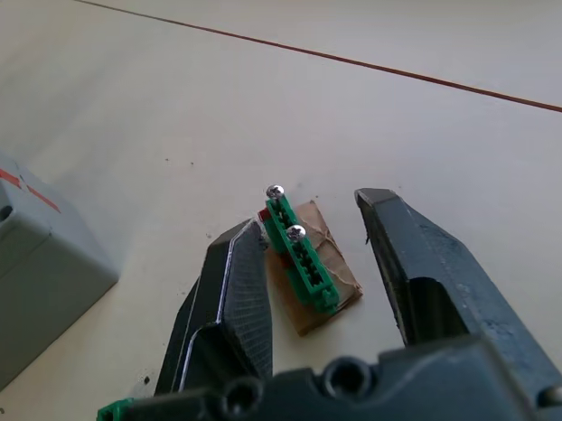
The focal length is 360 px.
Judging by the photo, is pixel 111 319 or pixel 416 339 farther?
pixel 111 319

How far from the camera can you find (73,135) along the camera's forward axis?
0.741ft

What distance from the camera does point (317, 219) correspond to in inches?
5.22

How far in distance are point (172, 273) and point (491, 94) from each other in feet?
0.53

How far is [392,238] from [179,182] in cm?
12.5

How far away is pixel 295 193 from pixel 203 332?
0.275ft

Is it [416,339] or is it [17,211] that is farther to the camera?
[17,211]

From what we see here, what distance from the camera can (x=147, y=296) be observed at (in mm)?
145

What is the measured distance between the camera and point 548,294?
0.353ft

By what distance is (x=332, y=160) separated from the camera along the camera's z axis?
0.490ft

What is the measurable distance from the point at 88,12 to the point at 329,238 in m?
0.35

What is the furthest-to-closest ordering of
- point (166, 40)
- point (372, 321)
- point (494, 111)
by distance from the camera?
point (166, 40), point (494, 111), point (372, 321)

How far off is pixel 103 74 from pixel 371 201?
0.25 metres

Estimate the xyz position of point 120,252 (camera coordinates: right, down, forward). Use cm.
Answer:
(-7.4, 1.9, 16.2)

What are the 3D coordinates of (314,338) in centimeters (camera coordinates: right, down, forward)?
(1.1, 4.0, 11.2)

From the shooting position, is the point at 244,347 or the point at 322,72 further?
the point at 322,72

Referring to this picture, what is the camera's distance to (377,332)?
0.352ft

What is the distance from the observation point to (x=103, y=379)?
0.13 metres

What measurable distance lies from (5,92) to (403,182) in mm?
333

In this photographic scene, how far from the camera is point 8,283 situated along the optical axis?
0.12 meters

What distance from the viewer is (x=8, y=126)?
0.26 m

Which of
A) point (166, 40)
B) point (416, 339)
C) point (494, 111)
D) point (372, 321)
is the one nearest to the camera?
point (416, 339)

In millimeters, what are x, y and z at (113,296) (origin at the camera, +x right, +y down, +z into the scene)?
(-72, 37, 151)
